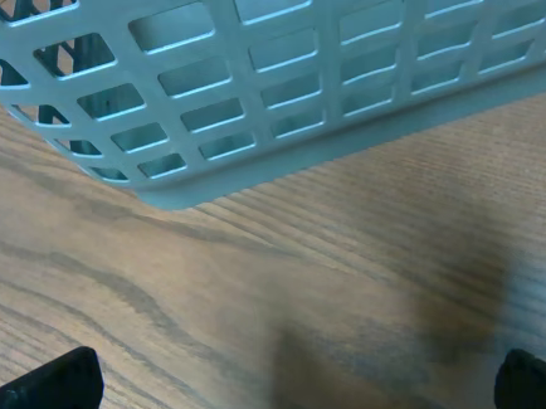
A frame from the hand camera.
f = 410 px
The left-right offset of the basket at (330,87) with respect to the end effector is 1.5 centimeters to the right.
To be aimed dead at the basket at (330,87), I should move in my camera view up.
The gripper's remaining advance to be level with the basket at (330,87) is 11.5 centimeters.
